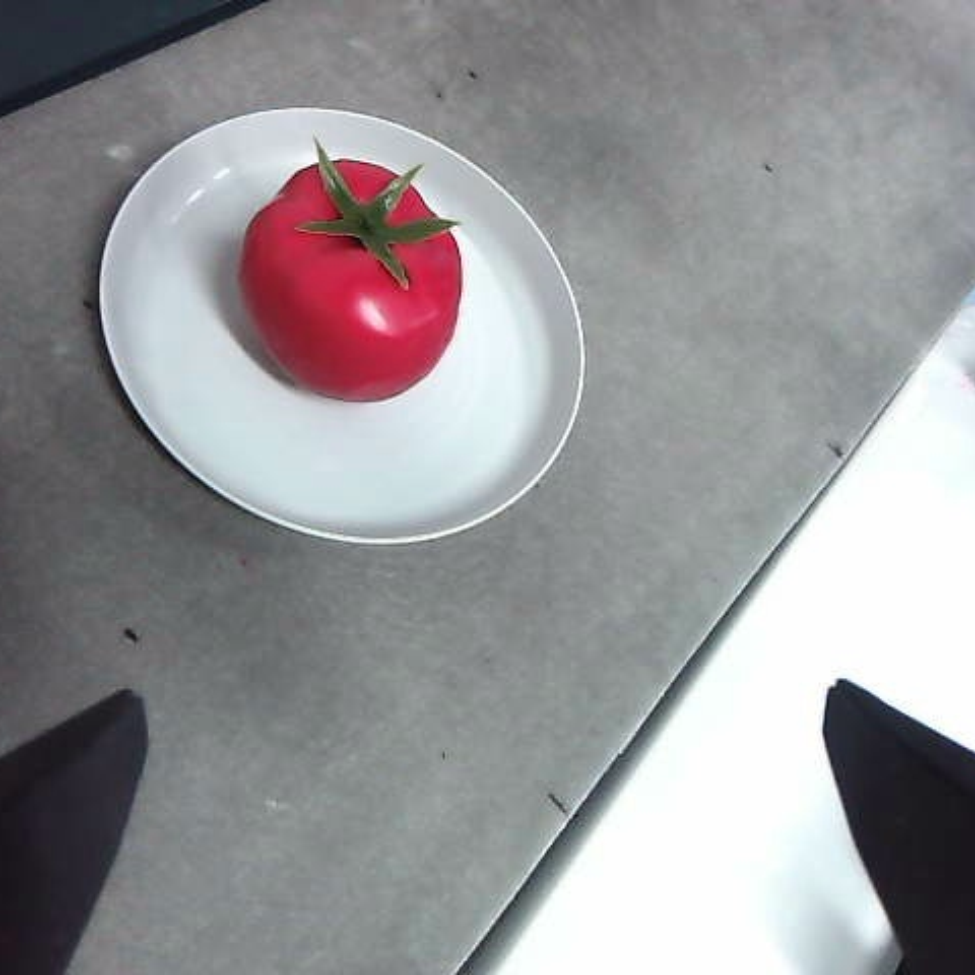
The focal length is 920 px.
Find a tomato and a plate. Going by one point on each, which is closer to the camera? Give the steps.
Tomato: at (348, 269), depth ≈ 30.8 cm
Plate: at (417, 466), depth ≈ 35.7 cm
Depths: 30.8 < 35.7
Closer: tomato
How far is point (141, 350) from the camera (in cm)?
32.9
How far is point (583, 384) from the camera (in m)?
0.405
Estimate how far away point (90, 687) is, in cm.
29.3
